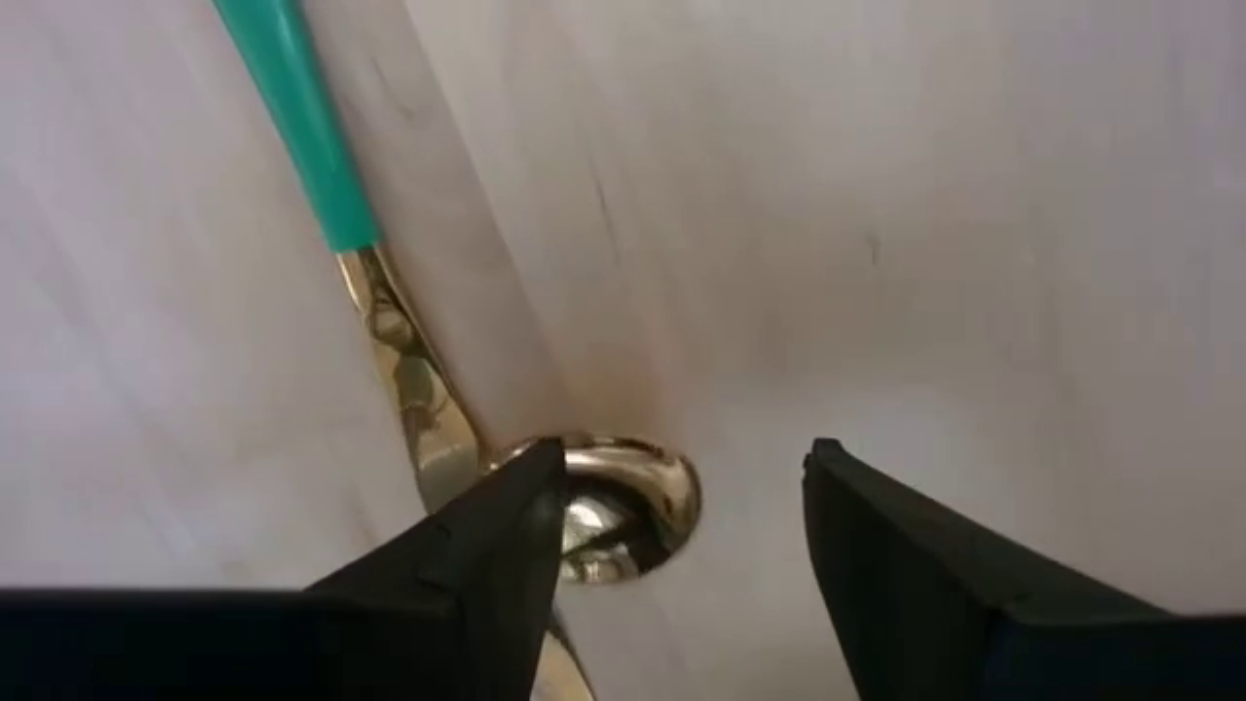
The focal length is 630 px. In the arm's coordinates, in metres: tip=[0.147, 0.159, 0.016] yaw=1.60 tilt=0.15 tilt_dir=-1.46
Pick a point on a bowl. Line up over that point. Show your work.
Bowl: at (583, 511)
Spot straight below the gripper: (694, 397)
Gap right in the picture ≈ -0.022 m
Gap up in the picture ≈ -0.018 m
Picture right, in the arm's axes = (cos(yaw), sin(yaw)) = (cos(1.60), sin(1.60)) = (-0.029, 1.000)
Picture up, in the arm's axes = (-sin(yaw), cos(yaw)) = (-1.000, -0.029)
Move = gap right × picture right + gap up × picture up = -0.022 × (-0.029, 1.000) + (-0.018) × (-1.000, -0.029) = (0.019, -0.021) m
New position = tip + move = (0.147, 0.159) + (0.019, -0.021) = (0.166, 0.138) m
Length of the move = √(0.019² + (-0.021)²) = 0.028 m
Lined up to begin with (within 0.02 m)? 0.028 ≥ 0.02, so no
